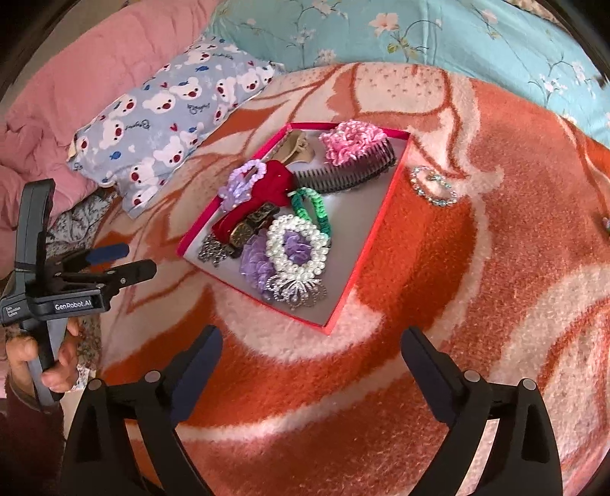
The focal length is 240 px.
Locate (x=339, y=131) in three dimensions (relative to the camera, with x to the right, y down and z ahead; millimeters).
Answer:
(42, -180, 289)

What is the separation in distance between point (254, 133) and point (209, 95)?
0.171m

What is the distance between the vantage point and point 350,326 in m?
0.199

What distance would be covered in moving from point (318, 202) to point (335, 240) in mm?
47

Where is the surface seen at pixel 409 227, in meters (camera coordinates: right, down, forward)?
(0.110, -0.037, 0.241)

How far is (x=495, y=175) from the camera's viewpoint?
236mm

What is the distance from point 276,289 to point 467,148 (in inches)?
13.62

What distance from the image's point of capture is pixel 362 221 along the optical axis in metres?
0.246

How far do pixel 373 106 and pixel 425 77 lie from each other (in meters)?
0.135

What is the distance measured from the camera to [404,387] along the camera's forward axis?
5.92 inches

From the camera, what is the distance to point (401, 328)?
0.188 m

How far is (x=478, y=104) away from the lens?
0.268m

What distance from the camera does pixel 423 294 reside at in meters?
0.200

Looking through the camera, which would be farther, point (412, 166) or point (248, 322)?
point (412, 166)

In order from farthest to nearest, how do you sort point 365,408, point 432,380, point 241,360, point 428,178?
1. point 428,178
2. point 241,360
3. point 365,408
4. point 432,380

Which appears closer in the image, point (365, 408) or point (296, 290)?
point (365, 408)

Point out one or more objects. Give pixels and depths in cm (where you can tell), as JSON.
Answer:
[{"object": "silver filigree brooch", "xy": [297, 290], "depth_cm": 20.8}, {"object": "rhinestone bracelet", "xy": [435, 186]}, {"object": "pink quilt", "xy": [95, 76]}, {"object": "turquoise flowered cover", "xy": [439, 42]}]

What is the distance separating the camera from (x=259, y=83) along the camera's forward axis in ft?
1.631
